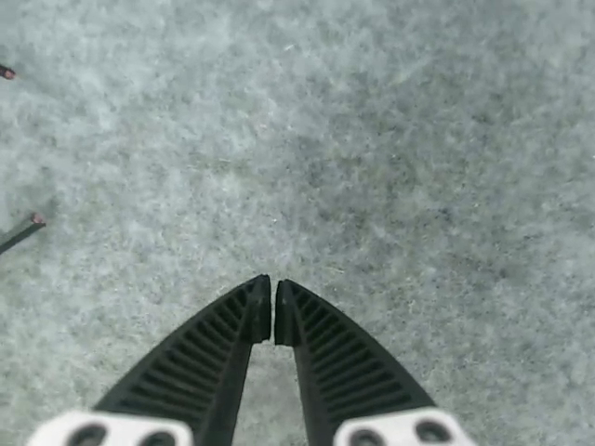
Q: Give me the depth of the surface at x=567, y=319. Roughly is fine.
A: approx. 16 cm
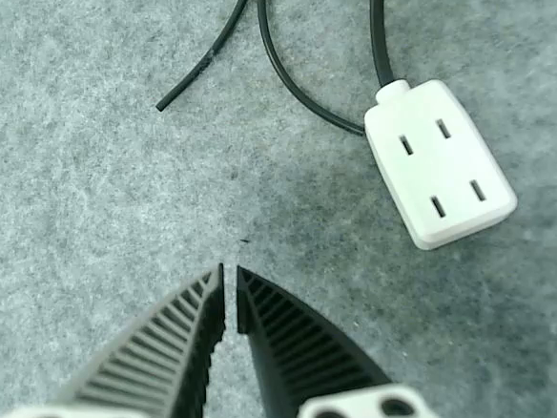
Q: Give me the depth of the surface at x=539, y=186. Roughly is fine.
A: approx. 14 cm
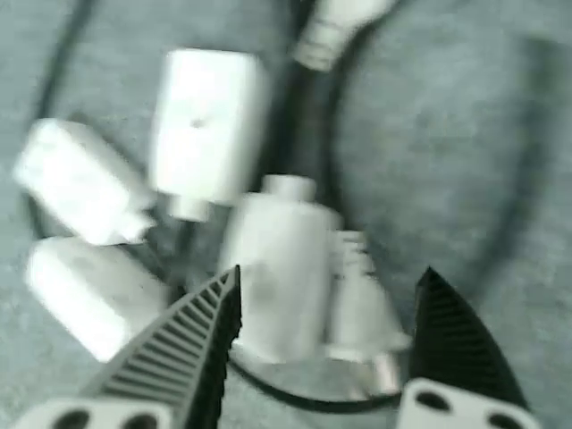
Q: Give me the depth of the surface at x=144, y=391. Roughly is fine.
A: approx. 8 cm
